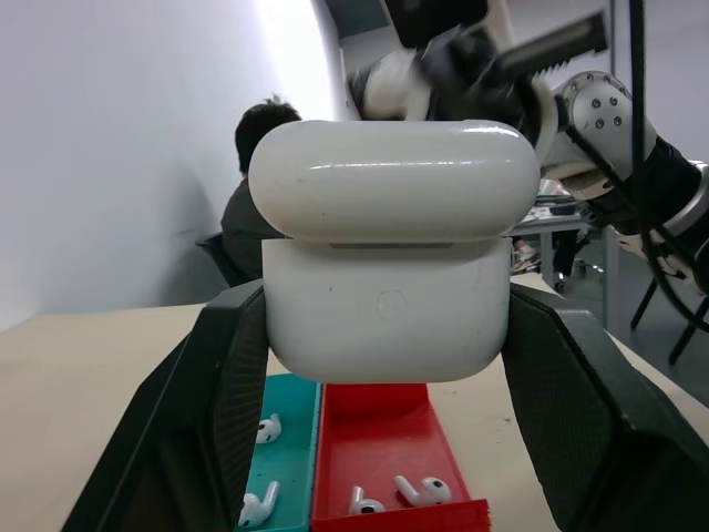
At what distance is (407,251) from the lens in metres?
0.083

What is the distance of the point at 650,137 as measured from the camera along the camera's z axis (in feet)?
0.854

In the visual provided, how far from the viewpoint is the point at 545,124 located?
8.68 inches

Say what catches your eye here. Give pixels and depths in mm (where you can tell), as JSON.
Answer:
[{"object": "case", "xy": [388, 277], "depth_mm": 84}, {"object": "blue tray", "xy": [290, 415]}, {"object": "person", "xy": [246, 213]}]

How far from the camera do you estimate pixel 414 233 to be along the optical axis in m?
0.078

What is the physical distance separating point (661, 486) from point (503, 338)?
34 millimetres

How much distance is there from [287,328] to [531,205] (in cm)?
5.1

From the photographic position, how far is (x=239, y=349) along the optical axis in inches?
2.92

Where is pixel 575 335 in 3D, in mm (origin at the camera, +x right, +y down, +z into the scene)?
(36, 11, 69)

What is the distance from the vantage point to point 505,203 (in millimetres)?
75

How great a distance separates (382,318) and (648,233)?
0.258 metres

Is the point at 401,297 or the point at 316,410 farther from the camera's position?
the point at 316,410

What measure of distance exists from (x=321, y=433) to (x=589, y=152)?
0.235 m

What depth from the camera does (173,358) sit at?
6.9 cm

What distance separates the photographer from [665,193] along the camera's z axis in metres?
0.272

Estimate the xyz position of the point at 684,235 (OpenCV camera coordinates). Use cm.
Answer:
(21.6, -2.0, 27.6)

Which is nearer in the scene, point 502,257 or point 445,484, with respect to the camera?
point 502,257

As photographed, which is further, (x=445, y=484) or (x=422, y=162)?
(x=445, y=484)
